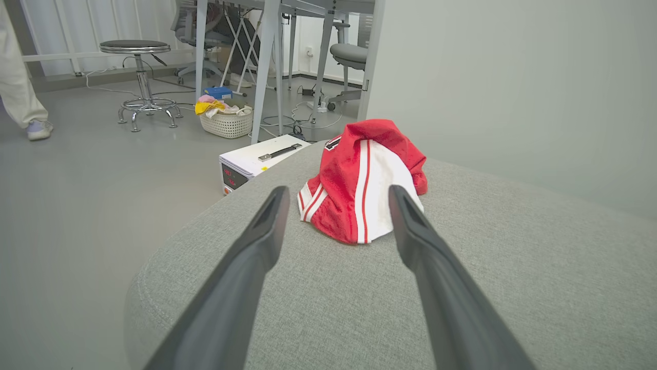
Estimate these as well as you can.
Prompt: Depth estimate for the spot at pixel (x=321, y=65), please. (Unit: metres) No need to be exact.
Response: 1.6 m

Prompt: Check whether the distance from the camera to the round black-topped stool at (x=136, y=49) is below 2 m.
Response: Yes

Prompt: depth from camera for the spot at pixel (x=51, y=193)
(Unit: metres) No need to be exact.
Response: 0.9 m

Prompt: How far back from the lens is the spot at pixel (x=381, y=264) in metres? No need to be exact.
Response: 0.3 m

